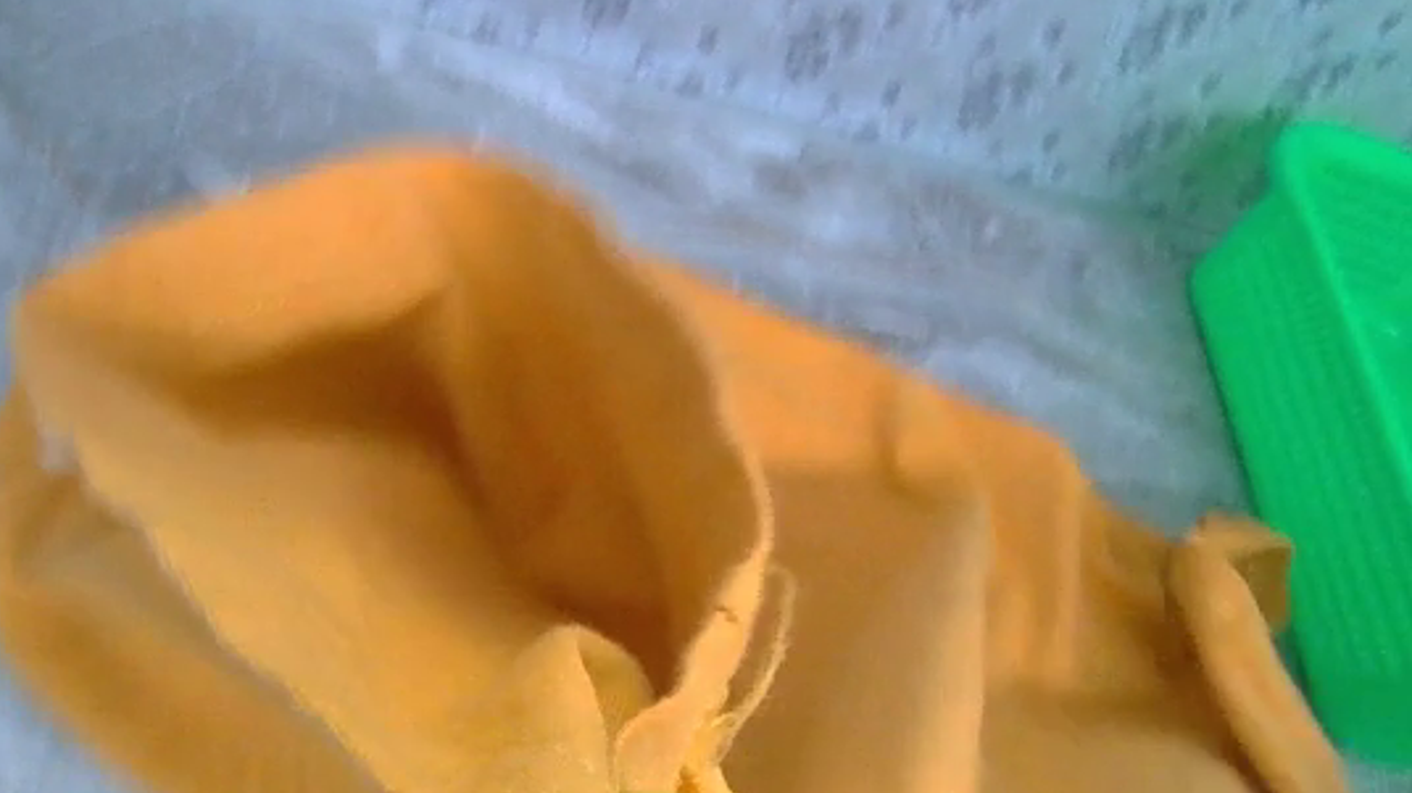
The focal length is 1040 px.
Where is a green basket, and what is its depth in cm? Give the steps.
Location: (1302, 293)
Edges: (1303, 125), (1303, 683)
Apparent span = 683 − 125 = 558 px
Actual span ≈ 30.7 cm
Distance = focal length × actual span / apparent span = 1040 × 30.7 / 558 = 57.2 cm
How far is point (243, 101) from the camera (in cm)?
41.6
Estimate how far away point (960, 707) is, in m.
0.378
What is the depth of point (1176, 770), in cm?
41.2
